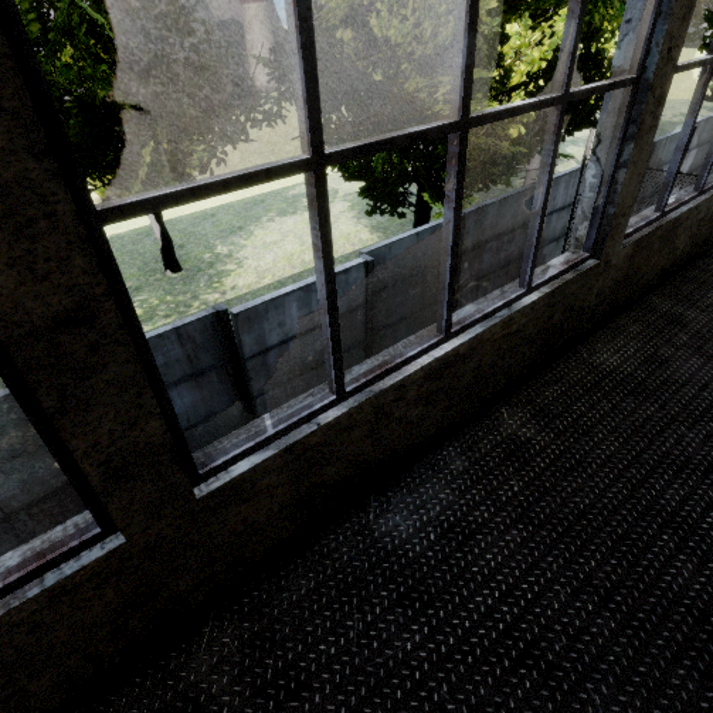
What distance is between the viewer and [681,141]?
14.3 ft

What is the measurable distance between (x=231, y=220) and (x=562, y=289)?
21.6 m

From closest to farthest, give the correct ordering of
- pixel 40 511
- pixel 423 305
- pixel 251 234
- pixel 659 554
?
pixel 659 554 → pixel 40 511 → pixel 423 305 → pixel 251 234

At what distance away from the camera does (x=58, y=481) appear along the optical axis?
6539 mm

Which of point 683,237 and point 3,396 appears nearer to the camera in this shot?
point 683,237

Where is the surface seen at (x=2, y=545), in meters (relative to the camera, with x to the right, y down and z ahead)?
(-5.23, 2.78, 6.35)

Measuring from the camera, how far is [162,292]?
16474 mm

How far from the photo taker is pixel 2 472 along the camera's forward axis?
19.5 feet

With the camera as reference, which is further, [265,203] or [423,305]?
[265,203]

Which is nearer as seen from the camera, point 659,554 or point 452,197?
point 452,197

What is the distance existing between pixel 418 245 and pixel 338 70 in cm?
404

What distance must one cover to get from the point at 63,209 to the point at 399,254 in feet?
27.5

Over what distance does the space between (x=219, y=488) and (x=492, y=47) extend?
9.69 metres

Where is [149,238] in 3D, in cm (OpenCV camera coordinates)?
(-985, -556, 2136)

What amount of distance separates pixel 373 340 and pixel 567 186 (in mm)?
7199

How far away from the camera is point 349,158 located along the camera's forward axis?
2003 mm

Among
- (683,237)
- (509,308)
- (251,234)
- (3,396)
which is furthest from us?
(251,234)

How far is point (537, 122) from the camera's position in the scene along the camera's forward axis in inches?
427

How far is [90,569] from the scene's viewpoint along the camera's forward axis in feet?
6.21

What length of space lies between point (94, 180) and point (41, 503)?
11.3 m

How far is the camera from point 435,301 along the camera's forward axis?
10861mm

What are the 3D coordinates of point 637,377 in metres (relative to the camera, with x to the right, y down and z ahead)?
(2.49, 0.20, 4.15)

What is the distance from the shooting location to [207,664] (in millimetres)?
2344
